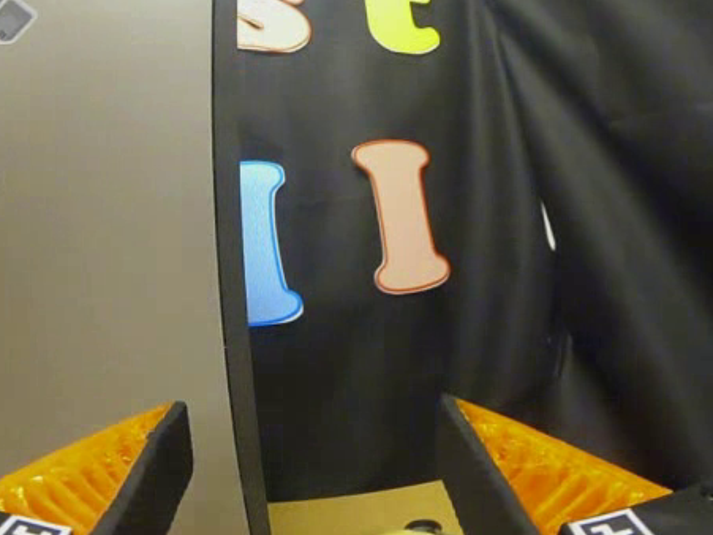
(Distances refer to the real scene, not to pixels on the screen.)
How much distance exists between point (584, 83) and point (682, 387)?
0.640 m

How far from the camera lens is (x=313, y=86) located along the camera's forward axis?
2.764 feet

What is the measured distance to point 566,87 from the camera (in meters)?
0.884

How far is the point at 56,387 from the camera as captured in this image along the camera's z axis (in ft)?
0.901

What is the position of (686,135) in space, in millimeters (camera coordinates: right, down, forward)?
(524, -207, 637)

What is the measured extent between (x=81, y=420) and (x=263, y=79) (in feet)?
2.346

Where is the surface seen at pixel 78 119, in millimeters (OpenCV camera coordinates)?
(-165, -95, 252)

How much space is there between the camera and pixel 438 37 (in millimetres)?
991

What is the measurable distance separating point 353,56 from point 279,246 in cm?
45.8

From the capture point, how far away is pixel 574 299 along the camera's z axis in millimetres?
917

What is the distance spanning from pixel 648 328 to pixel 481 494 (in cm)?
77.9

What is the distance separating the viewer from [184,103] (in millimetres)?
270

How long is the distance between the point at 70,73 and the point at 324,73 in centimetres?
68.2

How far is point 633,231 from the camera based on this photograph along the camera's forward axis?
2.555ft

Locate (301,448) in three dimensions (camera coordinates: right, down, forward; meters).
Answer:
(-0.086, 0.352, 0.801)

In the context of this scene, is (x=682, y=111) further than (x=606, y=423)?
No

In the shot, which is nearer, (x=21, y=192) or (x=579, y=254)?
(x=21, y=192)

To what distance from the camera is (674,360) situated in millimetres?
686

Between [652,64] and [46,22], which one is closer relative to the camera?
[46,22]

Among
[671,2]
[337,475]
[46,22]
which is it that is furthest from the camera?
[337,475]

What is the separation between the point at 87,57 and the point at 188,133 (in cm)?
8.6

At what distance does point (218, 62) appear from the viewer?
27.1 centimetres

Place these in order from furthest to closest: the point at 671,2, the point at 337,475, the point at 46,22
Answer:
the point at 337,475
the point at 671,2
the point at 46,22
